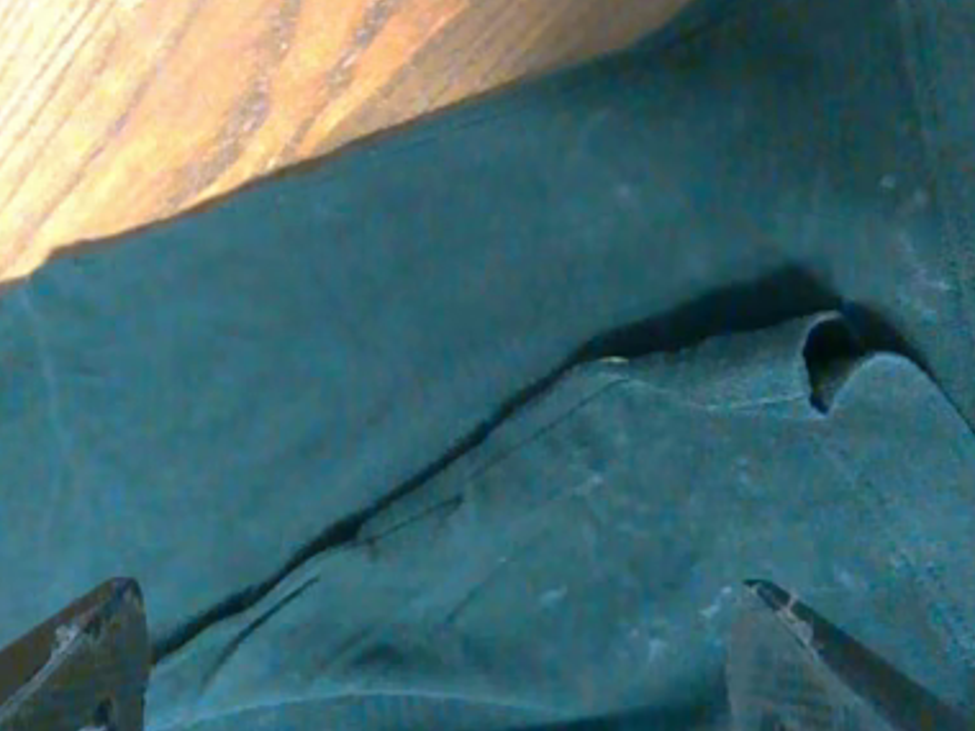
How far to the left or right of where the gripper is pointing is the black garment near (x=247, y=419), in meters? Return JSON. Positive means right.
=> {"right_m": -0.056}
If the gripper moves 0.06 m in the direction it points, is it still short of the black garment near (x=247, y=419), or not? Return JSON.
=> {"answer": true}
